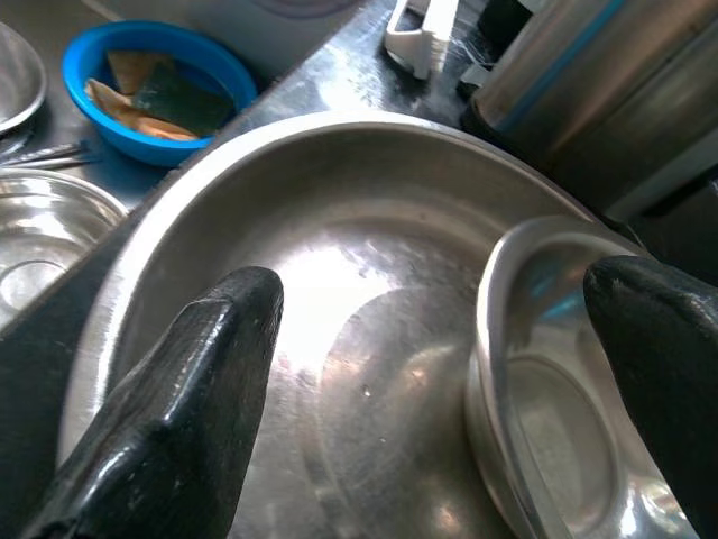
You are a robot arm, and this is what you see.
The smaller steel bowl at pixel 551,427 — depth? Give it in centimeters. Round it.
15 cm
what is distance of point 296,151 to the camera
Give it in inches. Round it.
6 in
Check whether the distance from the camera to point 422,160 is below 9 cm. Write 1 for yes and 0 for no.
0
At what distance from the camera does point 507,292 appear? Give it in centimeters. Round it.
13 cm
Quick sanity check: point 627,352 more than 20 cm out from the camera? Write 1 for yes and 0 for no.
0
